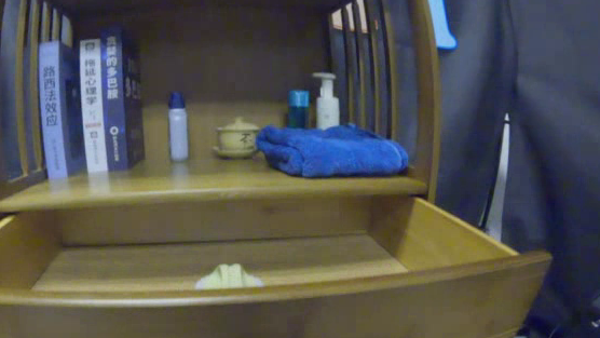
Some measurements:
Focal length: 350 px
Operator: Is the small white bottle at [178, 125] nearer the camera than the countertop at [132, 191], or is it the reverse?
Robot: The countertop.
Operator: Is the little lidded pot at [237, 137] nearer the camera than the folded blue towel at [333, 151], or is it the reverse?
Robot: The folded blue towel.
Operator: Is the spot at pixel [100, 92] nearer the camera than the spot at pixel [508, 313], or is it the reverse?
Robot: The spot at pixel [508, 313].
Operator: Is the spot at pixel [383, 63] nearer the camera than the spot at pixel [31, 219], or is it the reverse?
Robot: The spot at pixel [31, 219].
Operator: Is the spot at pixel [310, 314] nearer the camera than the spot at pixel [492, 215], or is it the reverse?
Robot: The spot at pixel [310, 314].
